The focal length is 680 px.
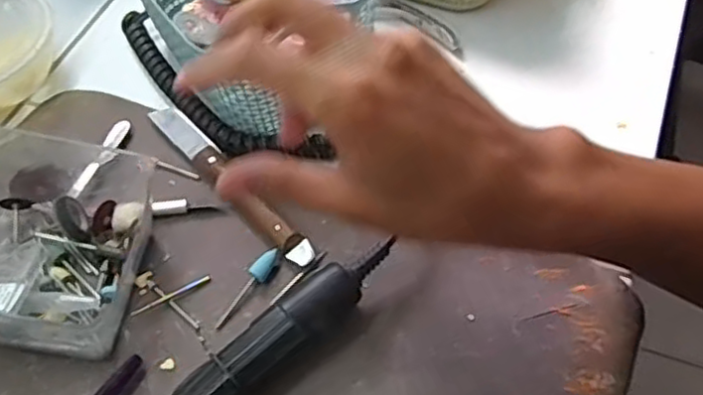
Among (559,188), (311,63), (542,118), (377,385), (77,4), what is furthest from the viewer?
(77,4)

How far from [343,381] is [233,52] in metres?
0.167

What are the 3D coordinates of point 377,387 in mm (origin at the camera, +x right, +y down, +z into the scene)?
(13, 92, 329)

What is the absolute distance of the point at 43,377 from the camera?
0.344 metres

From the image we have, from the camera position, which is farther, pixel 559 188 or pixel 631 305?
pixel 631 305

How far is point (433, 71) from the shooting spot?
0.876ft

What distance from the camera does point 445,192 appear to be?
0.848 feet

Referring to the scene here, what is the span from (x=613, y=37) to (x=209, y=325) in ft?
1.051

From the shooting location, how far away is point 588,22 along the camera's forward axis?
46.3cm

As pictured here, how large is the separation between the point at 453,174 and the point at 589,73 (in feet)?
0.741

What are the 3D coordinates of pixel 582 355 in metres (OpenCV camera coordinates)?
(0.113, 0.077, 0.332)

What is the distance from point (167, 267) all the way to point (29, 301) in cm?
7.0

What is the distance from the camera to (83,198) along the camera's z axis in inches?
15.08

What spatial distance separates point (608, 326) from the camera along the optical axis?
340mm

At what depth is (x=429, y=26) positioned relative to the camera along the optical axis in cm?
46.2

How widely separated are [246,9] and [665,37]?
31.3 cm

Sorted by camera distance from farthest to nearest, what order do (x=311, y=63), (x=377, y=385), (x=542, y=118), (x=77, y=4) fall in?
1. (x=77, y=4)
2. (x=542, y=118)
3. (x=377, y=385)
4. (x=311, y=63)

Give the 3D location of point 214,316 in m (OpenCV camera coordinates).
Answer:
(-0.072, 0.062, 0.357)

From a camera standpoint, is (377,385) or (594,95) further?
(594,95)

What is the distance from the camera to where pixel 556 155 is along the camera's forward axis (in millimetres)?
283

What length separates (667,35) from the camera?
0.454 meters

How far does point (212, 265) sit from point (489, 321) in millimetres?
150

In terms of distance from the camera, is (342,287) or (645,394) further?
(645,394)
